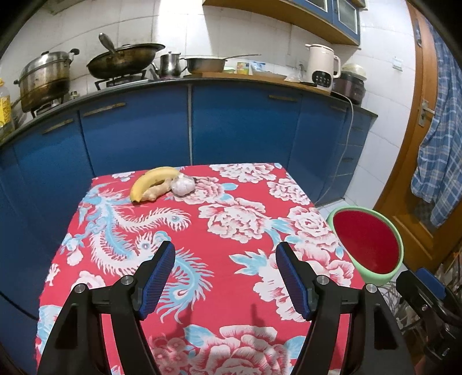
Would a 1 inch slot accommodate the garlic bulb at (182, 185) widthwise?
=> No
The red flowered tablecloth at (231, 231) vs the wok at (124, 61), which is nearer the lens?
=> Looks like the red flowered tablecloth.
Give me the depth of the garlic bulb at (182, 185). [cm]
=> 36.9 centimetres.
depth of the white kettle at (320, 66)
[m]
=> I'd estimate 0.665 metres.
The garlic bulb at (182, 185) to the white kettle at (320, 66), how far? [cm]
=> Straight line: 94.5 centimetres.
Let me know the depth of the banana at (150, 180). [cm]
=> I'd say 38.7 centimetres.
